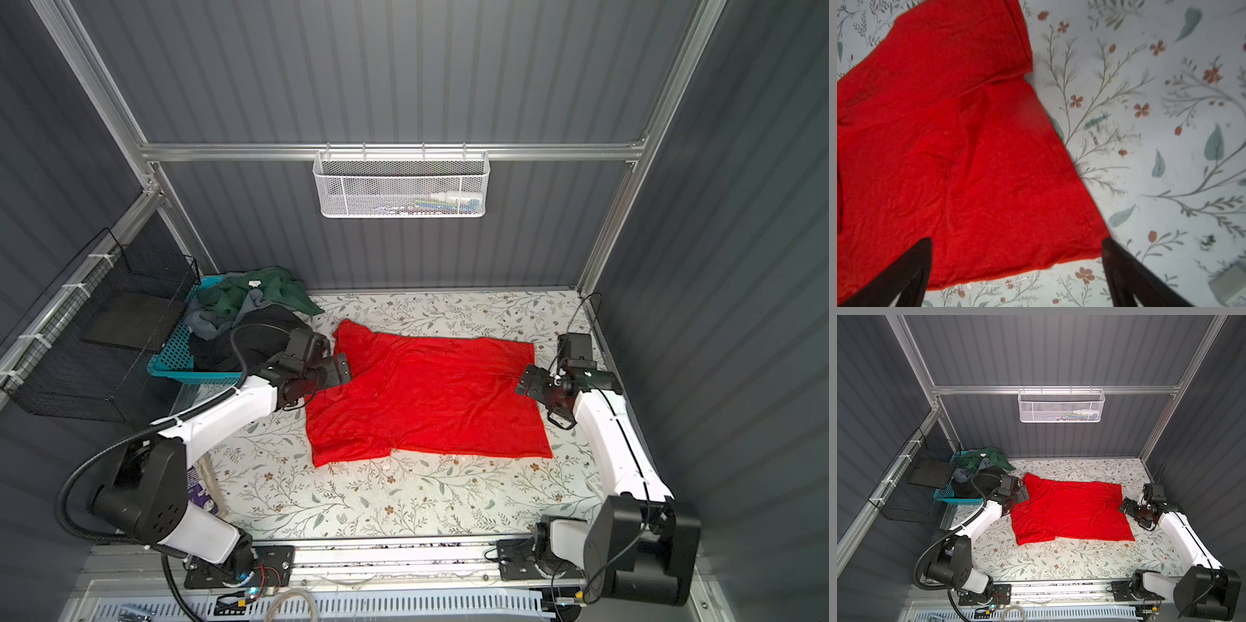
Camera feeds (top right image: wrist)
**In which direction and by how much should the end effector translate sideways to align with the red t-shirt at (x=939, y=146)? [inches]**
4.2in to the left

**Along the approach axis only, how far from the fingertips to the red t-shirt at (x=939, y=146)? [inches]**
6.2in

